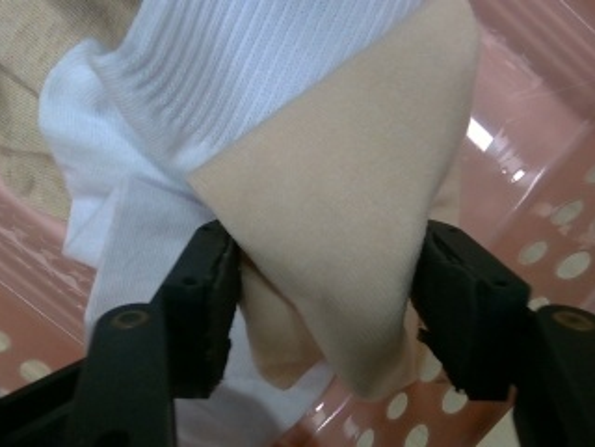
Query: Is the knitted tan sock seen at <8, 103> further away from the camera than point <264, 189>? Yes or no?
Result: yes
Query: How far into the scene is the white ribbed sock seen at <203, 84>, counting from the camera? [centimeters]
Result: 9.8
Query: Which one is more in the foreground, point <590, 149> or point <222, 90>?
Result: point <222, 90>
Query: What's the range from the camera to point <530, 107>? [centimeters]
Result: 13.5
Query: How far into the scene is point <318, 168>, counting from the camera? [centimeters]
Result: 7.7
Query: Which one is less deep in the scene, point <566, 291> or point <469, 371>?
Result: point <469, 371>
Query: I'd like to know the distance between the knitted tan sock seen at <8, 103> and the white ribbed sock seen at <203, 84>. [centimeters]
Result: 6.2
